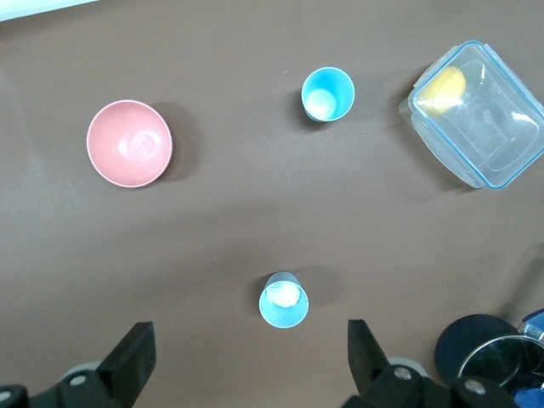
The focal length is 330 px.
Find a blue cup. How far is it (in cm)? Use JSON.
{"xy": [284, 305], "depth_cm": 56.4}
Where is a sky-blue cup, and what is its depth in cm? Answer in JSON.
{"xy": [327, 89], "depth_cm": 55.2}
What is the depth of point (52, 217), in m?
0.583
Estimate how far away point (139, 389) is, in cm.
13.1
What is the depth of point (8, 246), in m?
0.589
